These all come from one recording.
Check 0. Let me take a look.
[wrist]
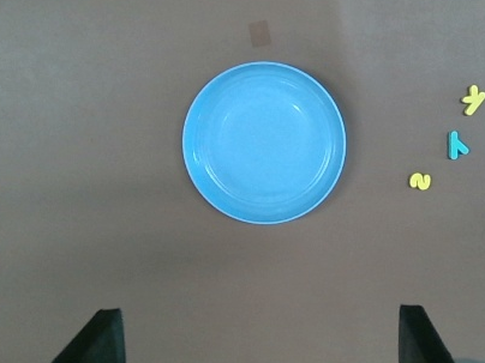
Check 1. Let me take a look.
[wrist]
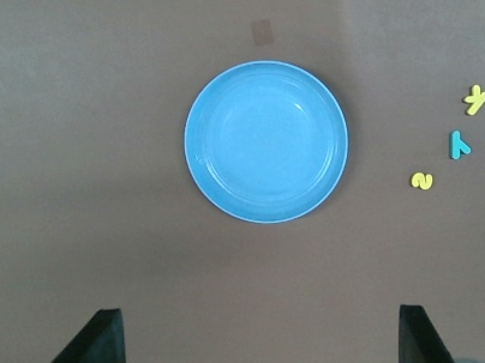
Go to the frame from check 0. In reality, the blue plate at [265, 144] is 20 cm wide.
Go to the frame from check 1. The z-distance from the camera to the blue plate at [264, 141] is 58 cm.
